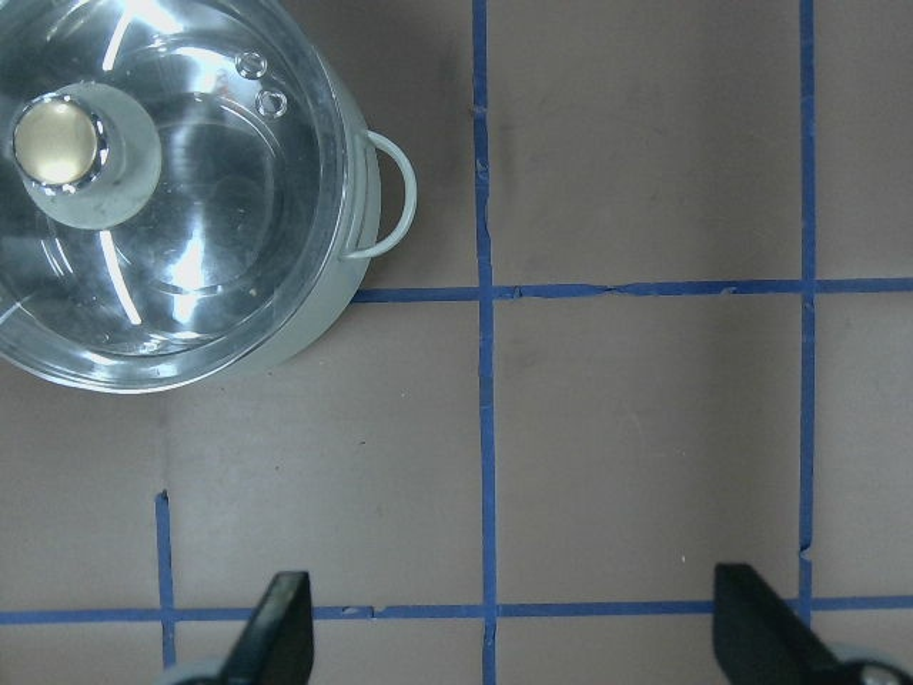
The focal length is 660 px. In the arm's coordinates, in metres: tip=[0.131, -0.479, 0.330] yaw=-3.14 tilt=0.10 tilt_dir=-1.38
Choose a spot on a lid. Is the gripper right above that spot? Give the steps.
Lid: pixel (173, 141)
Where the gripper would land: (486, 424)
Offset right in the image ≈ -0.186 m
Offset up in the image ≈ 0.183 m
Image right, in the arm's axes = (cos(yaw), sin(yaw)) = (cos(-3.14), sin(-3.14)) = (-1.000, -0.002)
Image up, in the arm's axes = (-sin(yaw), cos(yaw)) = (0.002, -1.000)
Move = offset right × image right + offset up × image up = -0.186 × (-1.000, -0.002) + 0.183 × (0.002, -1.000) = (0.186, -0.183) m
New position = tip + move = (0.131, -0.479) + (0.186, -0.183) = (0.317, -0.662) m
Distance to move = √(0.186² + (-0.183)²) = 0.261 m
Lined up (within 0.02 m)? 0.261 ≥ 0.02, so no
